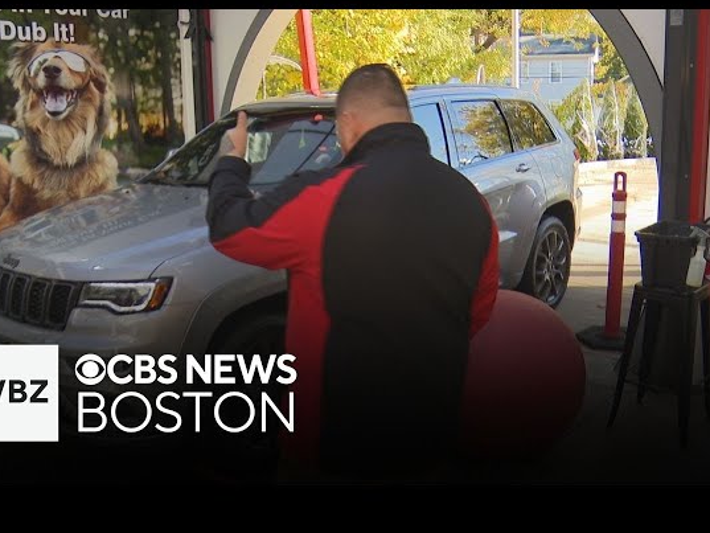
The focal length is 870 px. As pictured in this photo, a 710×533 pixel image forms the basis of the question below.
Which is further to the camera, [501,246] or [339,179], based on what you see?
[501,246]

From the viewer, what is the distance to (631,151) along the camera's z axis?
22698 millimetres

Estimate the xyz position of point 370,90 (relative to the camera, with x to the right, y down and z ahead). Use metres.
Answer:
(0.05, -0.53, 2.60)

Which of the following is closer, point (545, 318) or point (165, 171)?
point (545, 318)

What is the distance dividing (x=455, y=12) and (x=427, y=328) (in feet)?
56.3

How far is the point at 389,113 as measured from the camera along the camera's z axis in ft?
8.46

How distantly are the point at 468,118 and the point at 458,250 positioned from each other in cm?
396

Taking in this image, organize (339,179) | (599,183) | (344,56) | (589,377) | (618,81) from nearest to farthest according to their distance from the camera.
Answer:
(339,179) < (589,377) < (344,56) < (599,183) < (618,81)

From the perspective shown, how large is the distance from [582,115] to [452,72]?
17.3 feet

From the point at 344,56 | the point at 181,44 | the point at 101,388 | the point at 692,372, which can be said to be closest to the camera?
the point at 101,388

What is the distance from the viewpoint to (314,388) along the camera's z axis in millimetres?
2587

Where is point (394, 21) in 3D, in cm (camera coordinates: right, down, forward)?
(69, -425, 1505)

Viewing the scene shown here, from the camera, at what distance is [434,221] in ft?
7.93

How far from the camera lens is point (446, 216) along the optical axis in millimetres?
2439

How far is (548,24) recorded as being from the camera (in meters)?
21.0

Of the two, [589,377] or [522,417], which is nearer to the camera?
[522,417]

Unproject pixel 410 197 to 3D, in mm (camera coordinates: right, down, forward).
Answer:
(152, -189, 2386)

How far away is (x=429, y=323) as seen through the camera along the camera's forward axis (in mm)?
2508

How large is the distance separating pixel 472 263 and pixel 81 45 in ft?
19.0

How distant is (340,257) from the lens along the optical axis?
7.86ft

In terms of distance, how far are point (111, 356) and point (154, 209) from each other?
1056mm

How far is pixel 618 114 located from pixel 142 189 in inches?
763

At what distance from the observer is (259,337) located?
14.3 feet
